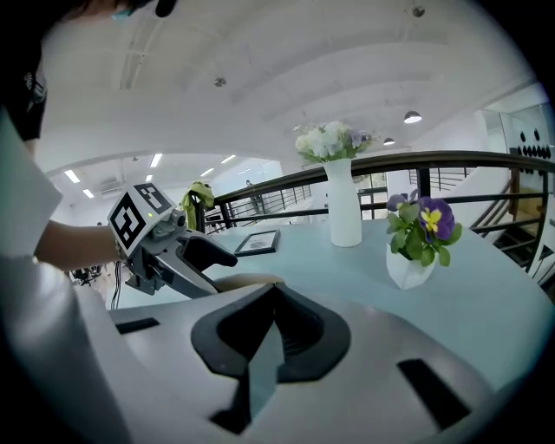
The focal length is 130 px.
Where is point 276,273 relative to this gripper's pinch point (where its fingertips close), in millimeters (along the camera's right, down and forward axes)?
(4, 79, 197)

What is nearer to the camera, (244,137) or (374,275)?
(374,275)

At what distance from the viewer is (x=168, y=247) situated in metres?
0.141

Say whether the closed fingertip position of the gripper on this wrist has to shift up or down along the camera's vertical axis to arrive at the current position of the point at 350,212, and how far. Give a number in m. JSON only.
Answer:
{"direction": "up", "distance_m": 0.070}

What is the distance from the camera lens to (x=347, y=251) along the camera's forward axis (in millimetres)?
319

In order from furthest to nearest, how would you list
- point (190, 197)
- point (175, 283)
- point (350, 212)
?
point (190, 197) → point (350, 212) → point (175, 283)

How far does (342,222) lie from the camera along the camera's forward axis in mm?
335

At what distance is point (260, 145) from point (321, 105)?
2.346 meters

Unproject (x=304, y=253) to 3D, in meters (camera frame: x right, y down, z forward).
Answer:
(0.079, 0.100, 0.367)

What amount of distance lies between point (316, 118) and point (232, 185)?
4.149 meters

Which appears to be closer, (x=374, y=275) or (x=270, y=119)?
(x=374, y=275)

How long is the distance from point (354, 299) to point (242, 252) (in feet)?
1.176

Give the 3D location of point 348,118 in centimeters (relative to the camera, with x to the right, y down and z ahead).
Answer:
(252.7, -360.6, 365.5)

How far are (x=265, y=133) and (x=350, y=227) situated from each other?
469.0 cm

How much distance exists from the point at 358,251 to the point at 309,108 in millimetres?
4752

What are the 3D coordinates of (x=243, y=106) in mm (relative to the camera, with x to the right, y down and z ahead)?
(-938, -3103, 2873)

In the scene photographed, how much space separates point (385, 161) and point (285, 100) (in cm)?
398.1

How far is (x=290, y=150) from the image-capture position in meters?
5.129

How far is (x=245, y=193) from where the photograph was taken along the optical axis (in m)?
0.949

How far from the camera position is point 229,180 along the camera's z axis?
17.503 feet

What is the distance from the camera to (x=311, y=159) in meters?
0.349

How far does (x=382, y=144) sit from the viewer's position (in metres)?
4.119

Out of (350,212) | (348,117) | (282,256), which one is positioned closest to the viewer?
(350,212)

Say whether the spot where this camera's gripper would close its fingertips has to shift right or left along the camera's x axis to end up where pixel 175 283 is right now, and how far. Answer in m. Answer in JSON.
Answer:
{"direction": "left", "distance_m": 0.114}

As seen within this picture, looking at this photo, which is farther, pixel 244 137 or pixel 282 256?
pixel 244 137

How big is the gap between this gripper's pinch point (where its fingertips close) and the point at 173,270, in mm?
113

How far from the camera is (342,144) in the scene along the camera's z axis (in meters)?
0.247
